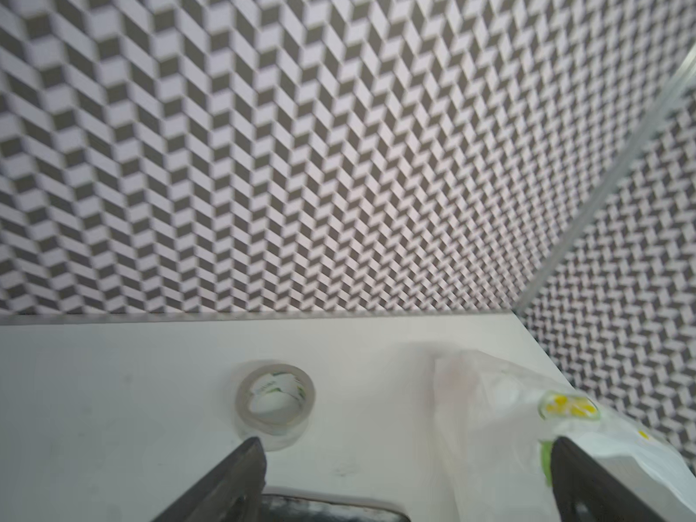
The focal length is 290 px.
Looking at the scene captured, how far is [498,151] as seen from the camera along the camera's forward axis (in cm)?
53.9

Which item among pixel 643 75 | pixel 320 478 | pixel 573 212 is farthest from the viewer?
pixel 573 212

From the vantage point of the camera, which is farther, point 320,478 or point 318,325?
point 318,325

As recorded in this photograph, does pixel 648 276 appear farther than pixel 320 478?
Yes

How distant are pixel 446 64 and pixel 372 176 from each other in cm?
19.1

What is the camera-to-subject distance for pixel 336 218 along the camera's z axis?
1.790 feet

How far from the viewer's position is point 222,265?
1.795ft

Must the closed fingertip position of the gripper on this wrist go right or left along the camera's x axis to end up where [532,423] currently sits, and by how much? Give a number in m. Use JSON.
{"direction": "right", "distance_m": 0.189}

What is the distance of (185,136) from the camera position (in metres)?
0.430

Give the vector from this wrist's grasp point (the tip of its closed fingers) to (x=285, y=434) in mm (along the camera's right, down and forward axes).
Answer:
(-99, 165, 313)

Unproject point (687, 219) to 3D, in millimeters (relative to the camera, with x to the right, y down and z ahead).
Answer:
(664, -83, 462)

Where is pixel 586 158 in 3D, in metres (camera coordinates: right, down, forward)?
(0.542, -0.221, 0.590)

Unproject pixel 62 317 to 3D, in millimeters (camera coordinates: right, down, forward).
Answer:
(-423, 85, 527)

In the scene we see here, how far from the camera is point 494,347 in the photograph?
681 mm

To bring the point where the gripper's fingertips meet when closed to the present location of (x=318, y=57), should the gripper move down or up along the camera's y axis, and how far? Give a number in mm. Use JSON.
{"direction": "up", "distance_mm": 301}

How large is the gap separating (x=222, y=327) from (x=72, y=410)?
0.197 meters

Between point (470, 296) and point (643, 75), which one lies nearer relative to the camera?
point (643, 75)

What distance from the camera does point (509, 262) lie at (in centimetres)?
72.9

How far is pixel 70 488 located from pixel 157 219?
309mm

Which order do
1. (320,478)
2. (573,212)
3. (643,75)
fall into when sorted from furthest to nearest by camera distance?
(573,212) > (643,75) > (320,478)

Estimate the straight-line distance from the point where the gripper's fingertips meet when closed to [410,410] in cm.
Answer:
46.1

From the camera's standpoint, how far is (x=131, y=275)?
1.710ft

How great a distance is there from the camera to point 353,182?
0.515 meters

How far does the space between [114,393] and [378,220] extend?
46.1 cm

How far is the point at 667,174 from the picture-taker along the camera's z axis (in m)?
0.502

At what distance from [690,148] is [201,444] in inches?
38.07

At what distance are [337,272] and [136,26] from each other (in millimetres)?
401
